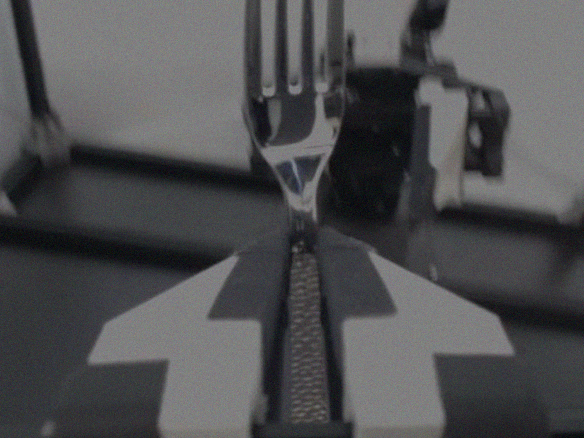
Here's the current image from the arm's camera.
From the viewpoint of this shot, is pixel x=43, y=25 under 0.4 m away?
No.
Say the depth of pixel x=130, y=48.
About 0.825 m.
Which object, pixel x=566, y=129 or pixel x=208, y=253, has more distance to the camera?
Pixel x=566, y=129.
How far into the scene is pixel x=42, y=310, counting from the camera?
About 0.582 m.
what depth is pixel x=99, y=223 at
About 0.697 m.
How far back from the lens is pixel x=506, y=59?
About 0.796 m.
